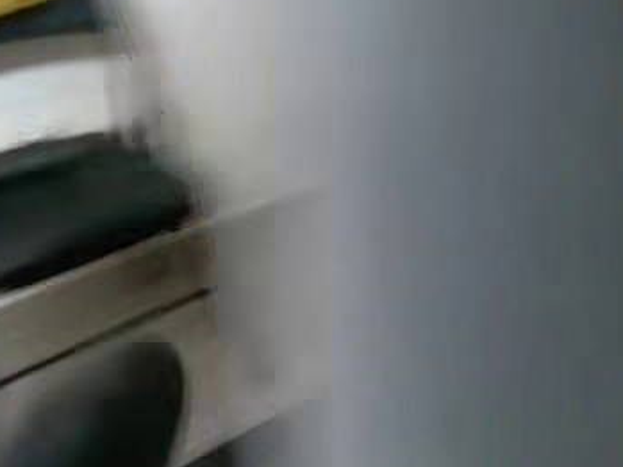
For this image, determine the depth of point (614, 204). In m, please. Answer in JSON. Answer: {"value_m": 0.039}
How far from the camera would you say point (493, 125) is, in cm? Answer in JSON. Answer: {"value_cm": 7.1}
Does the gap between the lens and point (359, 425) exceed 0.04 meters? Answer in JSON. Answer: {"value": true}
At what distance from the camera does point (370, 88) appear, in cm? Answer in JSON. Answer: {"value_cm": 5.5}
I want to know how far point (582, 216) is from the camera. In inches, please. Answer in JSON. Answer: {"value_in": 1.6}
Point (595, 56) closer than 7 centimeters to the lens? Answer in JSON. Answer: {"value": true}
